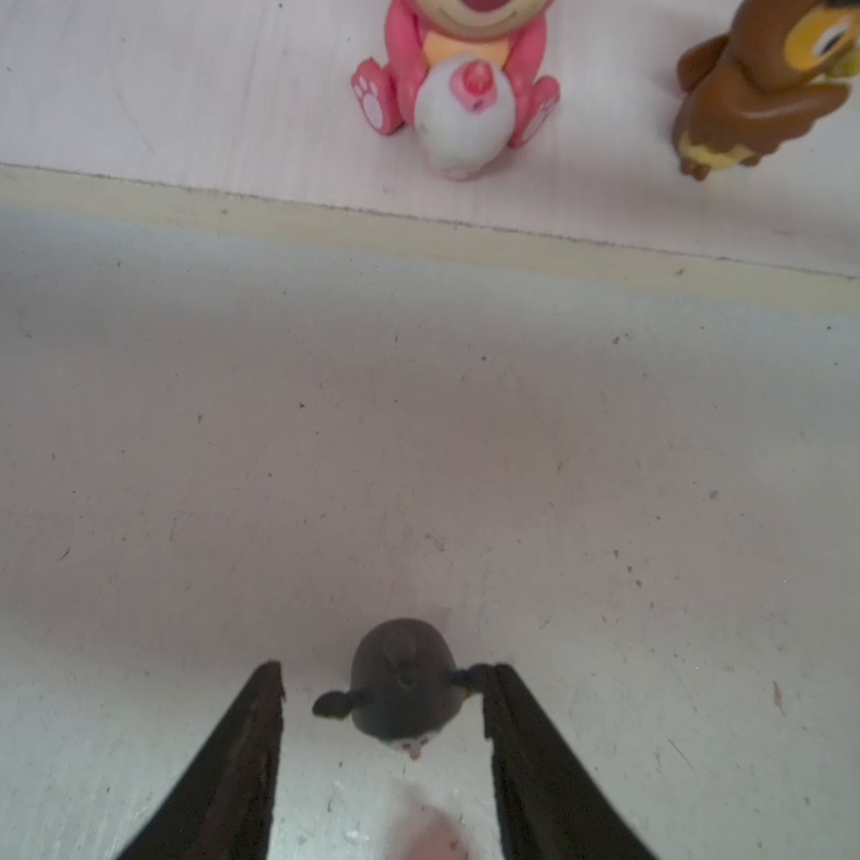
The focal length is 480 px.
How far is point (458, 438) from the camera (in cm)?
17.5
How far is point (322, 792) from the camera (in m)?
0.144
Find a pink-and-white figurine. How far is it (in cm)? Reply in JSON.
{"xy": [491, 34], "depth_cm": 9.7}
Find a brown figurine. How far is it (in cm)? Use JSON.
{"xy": [759, 97], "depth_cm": 10.6}
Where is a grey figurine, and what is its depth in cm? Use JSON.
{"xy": [410, 688], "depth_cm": 11.4}
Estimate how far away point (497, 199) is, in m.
0.124
